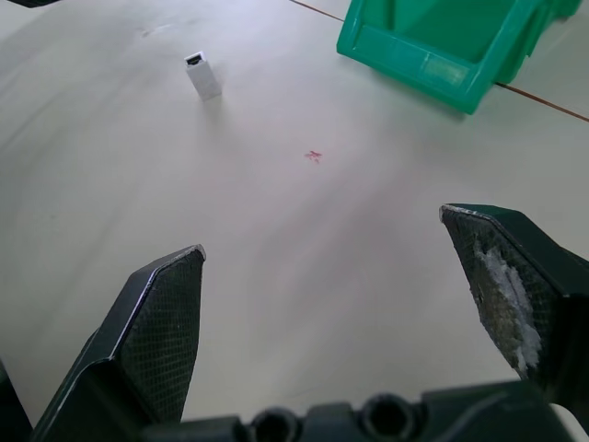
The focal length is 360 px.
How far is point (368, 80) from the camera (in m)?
0.291
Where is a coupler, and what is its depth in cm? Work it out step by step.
Pixel: (202, 74)
Opposite edges: (191, 82), (212, 71)
Apparent size = sqrt((212 - 191)^2 + (82 - 71)^2) = 24 px
Physical size ≈ 2.0 cm
Distance = focal length * physical size / apparent size = 360 * 2.0 / 24 = 30.0 cm
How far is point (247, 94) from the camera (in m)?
0.308
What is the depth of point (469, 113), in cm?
22.9
